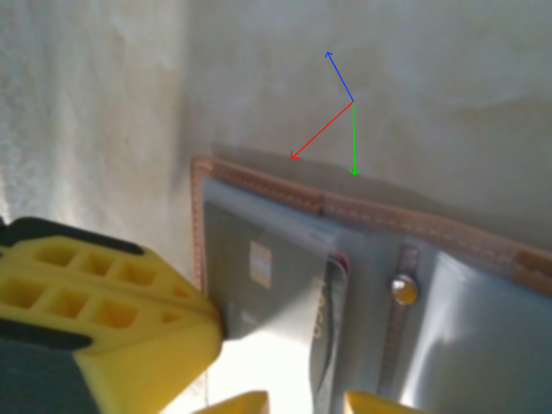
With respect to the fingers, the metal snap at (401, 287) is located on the right.
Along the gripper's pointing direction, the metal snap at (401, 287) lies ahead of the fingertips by 8 millimetres.
